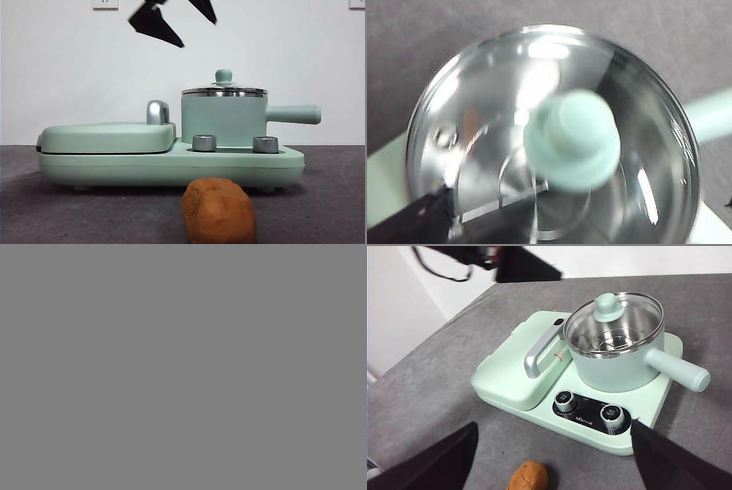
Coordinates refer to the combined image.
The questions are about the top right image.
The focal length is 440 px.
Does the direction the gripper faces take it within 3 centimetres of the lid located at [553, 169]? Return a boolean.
false
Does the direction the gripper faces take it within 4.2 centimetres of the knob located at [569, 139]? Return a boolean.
true
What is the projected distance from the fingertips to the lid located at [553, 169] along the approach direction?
roughly 7.8 centimetres
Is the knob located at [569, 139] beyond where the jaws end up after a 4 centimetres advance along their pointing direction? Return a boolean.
true
